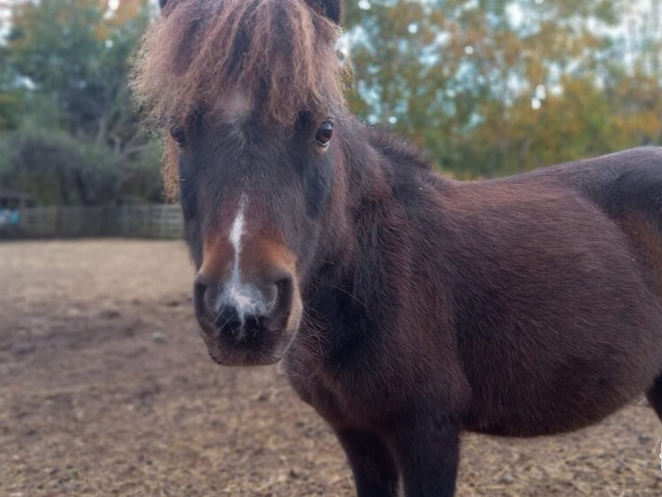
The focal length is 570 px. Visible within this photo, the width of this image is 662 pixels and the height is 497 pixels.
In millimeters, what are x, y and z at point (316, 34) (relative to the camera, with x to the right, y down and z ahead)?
(-52, -747, 1985)

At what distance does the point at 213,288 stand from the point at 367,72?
5.33m

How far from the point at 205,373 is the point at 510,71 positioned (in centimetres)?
717

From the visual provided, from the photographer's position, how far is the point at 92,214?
27.9 m

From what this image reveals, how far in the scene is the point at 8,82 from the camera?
99.1ft

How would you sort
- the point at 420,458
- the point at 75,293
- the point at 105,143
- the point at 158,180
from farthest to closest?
the point at 105,143
the point at 75,293
the point at 158,180
the point at 420,458

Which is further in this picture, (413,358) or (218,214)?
(413,358)

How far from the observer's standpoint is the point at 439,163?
7975mm

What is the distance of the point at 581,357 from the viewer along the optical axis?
7.75 feet

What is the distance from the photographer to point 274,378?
19.6 ft

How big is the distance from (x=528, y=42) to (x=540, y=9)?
11.8ft

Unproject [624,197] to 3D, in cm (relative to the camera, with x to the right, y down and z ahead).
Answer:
(142, -25, 271)

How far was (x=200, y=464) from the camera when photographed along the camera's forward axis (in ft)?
13.3

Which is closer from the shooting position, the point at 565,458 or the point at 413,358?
the point at 413,358

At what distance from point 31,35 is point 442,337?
29583 millimetres

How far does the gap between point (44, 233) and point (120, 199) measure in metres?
8.02

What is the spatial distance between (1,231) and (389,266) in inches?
1191

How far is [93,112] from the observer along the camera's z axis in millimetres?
22248

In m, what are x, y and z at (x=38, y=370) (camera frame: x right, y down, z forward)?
(-3.16, 1.31, 6.19)

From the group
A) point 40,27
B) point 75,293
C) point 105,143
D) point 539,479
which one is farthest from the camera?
point 40,27

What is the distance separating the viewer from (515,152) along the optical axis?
9843 mm

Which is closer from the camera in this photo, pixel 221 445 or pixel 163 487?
pixel 163 487

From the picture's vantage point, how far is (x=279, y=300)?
5.27 feet
